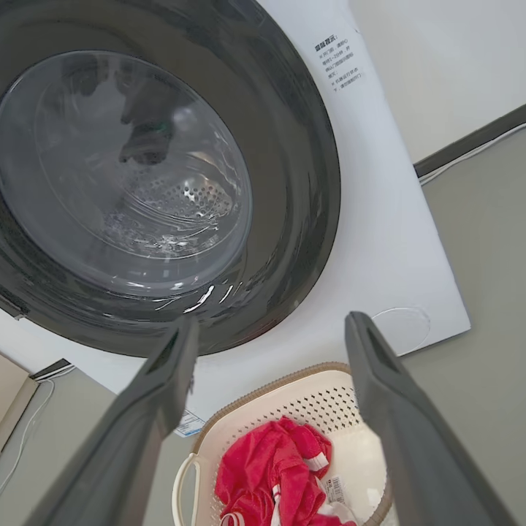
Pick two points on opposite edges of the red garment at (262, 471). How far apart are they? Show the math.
Actual size ≈ 15.5 cm
Endpoints: (218, 471), (326, 471)
Apparent size = 326 − 218 = 108 px
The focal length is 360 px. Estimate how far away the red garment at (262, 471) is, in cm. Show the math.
Depth = focal length × actual size ÷ apparent size = 360 × 15.5 ÷ 108 = 51.7 cm
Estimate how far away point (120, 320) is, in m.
0.502
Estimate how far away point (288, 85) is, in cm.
31.2
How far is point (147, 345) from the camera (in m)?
0.510
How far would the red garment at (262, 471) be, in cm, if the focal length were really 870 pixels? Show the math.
Depth = focal length × actual size ÷ apparent size = 870 × 15.5 ÷ 108 = 124.9 cm
